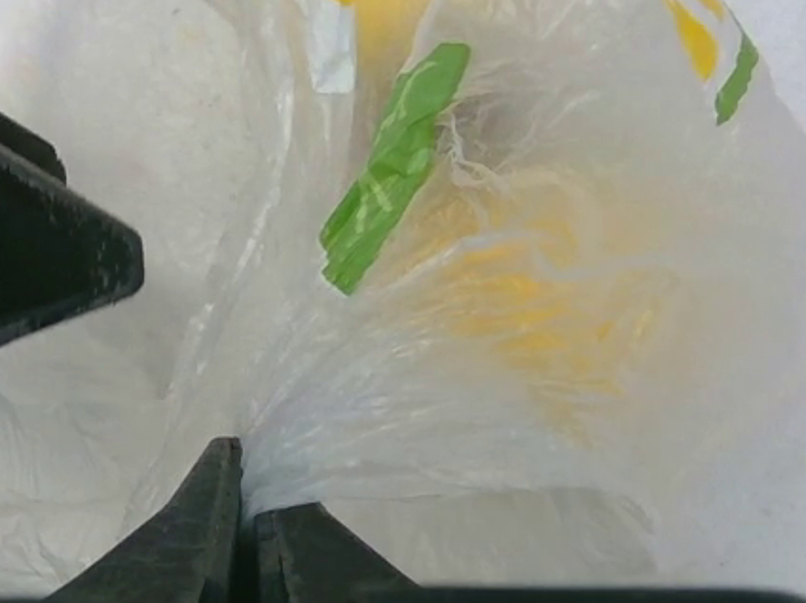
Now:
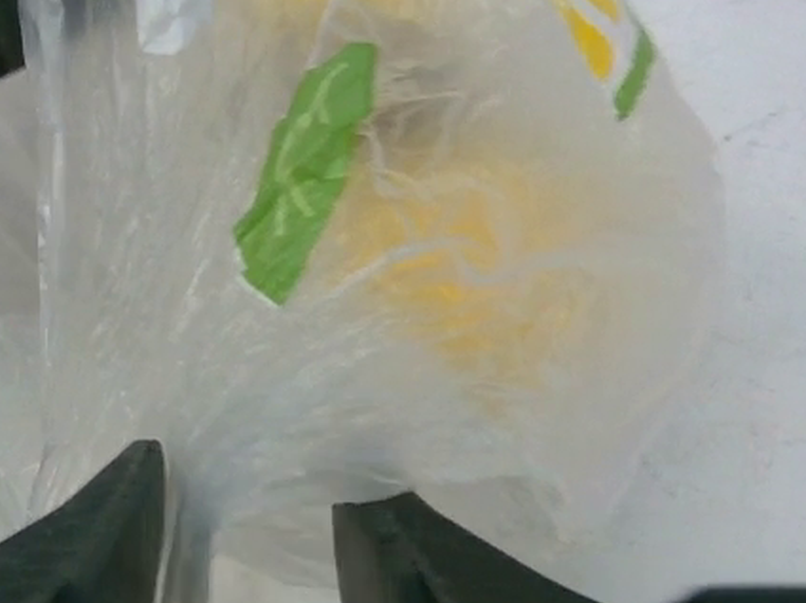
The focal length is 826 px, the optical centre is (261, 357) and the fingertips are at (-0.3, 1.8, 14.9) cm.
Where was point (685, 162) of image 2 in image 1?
[786, 169]
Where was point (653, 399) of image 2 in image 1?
[751, 412]
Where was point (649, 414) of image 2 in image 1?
[745, 428]
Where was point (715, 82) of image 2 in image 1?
out of view
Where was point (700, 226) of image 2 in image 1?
[802, 236]
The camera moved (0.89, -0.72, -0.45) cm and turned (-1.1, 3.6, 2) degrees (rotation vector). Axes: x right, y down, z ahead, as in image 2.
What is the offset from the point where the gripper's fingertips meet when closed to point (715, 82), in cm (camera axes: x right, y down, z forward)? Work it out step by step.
Match in image 1: out of view, so can't triangulate
Depth by eye ≈ 30.1 cm
Right of the camera ≈ 16.8 cm
Down from the camera ≈ -10.1 cm
Offset = (right, down, depth) - fingertips = (16.8, -10.1, 30.1) - (-0.3, 1.8, 14.9) = (17.1, -11.9, 15.2) cm
Is that point where the fingertips would close? no
